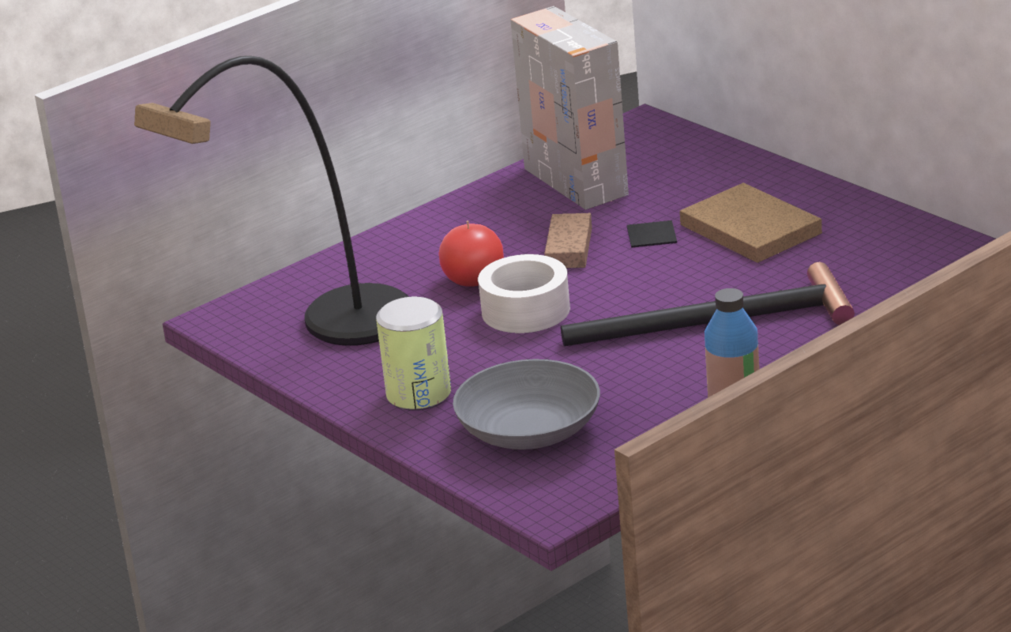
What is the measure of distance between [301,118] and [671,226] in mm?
532

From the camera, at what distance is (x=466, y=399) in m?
2.787

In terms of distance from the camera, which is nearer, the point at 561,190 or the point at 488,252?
the point at 488,252

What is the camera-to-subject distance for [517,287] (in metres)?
3.034

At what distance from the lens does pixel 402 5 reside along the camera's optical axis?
11.101 ft

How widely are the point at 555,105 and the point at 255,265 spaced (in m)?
0.473

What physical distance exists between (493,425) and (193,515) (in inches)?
31.13

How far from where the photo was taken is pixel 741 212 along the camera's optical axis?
3133mm

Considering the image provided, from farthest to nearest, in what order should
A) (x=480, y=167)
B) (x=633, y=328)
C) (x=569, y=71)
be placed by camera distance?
(x=480, y=167) > (x=569, y=71) > (x=633, y=328)

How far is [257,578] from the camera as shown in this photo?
3.553m

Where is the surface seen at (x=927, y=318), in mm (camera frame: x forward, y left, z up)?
(2616, -440, -3)

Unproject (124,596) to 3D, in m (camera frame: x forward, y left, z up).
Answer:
(4.090, 0.620, -0.457)

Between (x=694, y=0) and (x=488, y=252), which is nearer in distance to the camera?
(x=488, y=252)

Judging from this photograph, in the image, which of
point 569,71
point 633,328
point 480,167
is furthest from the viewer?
point 480,167

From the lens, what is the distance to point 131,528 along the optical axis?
132.72 inches

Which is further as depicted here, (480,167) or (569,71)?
(480,167)

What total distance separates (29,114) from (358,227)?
2.036 metres

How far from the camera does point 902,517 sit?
2705 millimetres

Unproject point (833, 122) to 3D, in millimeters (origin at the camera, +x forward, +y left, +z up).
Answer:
(3208, -419, 247)

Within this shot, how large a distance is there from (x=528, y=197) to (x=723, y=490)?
0.869m

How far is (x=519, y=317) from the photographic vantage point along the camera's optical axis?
2.952 metres

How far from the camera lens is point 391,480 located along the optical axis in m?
3.664

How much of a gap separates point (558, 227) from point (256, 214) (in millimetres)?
442
